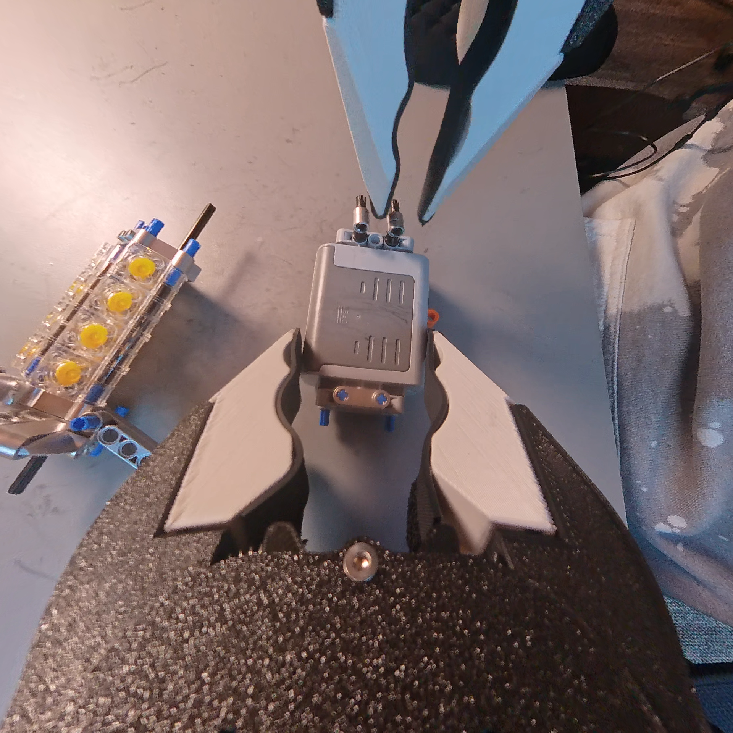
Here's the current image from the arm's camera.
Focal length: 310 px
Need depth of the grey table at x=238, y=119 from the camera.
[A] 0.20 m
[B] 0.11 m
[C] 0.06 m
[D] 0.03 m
[A]
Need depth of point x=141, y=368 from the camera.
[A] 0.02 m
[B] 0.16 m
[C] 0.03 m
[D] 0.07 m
[B]
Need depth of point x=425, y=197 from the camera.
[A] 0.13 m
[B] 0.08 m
[A]
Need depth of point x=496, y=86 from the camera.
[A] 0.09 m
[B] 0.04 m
[A]
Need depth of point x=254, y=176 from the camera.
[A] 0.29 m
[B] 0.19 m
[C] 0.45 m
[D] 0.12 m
[B]
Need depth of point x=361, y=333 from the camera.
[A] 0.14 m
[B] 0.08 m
[A]
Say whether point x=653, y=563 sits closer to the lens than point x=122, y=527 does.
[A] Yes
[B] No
[B]
